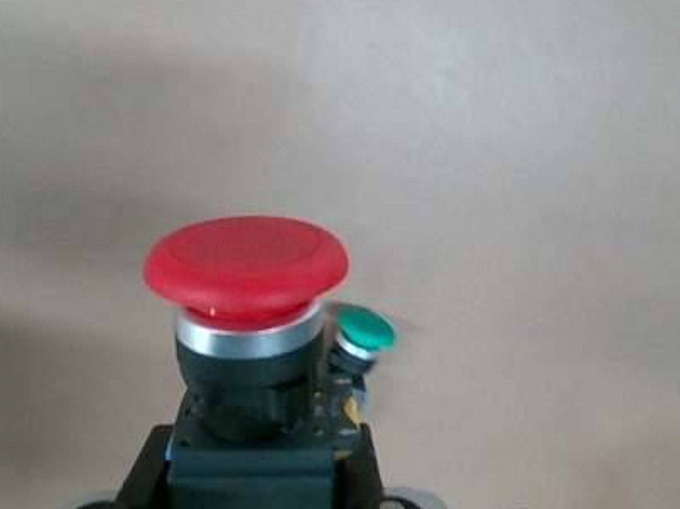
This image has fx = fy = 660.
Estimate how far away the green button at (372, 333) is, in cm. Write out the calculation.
Physical size ≈ 3.7 cm
Edges: (339, 314), (391, 345)
Size in the image = √((391 − 339)² + (345 − 314)²) = 61 px
Distance from the camera = focal length × physical size / size in the image = 660 × 3.7 / 61 = 40.0 cm
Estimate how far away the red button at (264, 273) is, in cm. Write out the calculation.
Physical size ≈ 4.0 cm
Edges: (144, 273), (345, 273)
Size in the image = 345 − 144 = 201 px
Distance from the camera = focal length × physical size / size in the image = 660 × 4.0 / 201 = 13.1 cm
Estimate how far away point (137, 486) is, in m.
0.129
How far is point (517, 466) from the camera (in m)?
0.457
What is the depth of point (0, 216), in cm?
40.3
